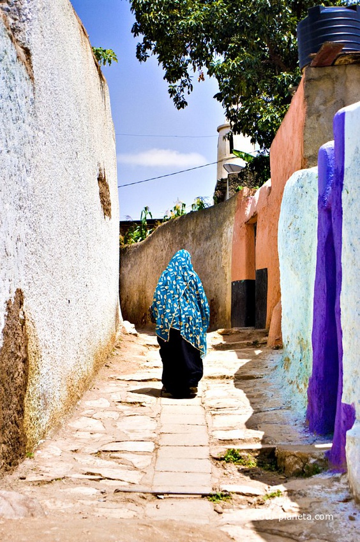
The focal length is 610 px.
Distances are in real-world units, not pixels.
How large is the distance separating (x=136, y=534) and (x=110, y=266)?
222 inches

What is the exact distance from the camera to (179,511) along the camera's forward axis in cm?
302

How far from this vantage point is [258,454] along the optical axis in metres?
4.04

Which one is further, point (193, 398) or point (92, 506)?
point (193, 398)

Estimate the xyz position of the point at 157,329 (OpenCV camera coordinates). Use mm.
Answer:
(-216, 572, 5926)

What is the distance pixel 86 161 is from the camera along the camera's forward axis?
5.90 metres

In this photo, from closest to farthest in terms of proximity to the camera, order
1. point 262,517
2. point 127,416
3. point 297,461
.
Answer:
point 262,517 → point 297,461 → point 127,416

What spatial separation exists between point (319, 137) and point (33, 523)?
5.36 meters

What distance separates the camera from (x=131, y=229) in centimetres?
1928

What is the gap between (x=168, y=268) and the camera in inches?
242

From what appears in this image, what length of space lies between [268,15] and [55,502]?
1166 centimetres

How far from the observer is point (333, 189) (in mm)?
3609

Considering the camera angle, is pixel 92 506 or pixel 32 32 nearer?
pixel 92 506

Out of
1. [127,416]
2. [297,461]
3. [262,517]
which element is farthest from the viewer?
[127,416]

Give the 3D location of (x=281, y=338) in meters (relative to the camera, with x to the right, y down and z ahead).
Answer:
(1.22, 0.82, 7.31)

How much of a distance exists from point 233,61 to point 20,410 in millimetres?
10577

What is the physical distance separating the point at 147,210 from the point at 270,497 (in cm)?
1618

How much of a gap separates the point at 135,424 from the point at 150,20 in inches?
427

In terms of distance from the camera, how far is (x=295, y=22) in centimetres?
1275

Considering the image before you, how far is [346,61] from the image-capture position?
682 centimetres

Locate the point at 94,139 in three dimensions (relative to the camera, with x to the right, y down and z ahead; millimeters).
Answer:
(-918, -1409, 6469)

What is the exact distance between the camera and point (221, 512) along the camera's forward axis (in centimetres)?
303
